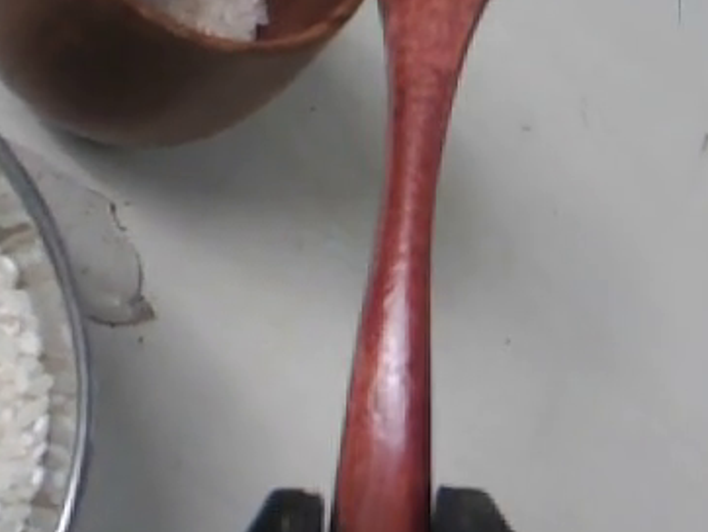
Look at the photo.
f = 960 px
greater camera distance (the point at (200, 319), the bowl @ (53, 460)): the point at (200, 319)
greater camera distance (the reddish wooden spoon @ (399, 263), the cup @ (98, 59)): the cup
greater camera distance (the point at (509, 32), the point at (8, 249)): the point at (509, 32)
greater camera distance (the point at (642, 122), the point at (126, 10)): the point at (642, 122)
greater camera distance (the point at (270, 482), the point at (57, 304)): the point at (270, 482)
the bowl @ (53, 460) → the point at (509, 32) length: 202 mm
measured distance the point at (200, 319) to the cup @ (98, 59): 83 mm
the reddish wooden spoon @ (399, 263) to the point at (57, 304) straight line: 78 mm
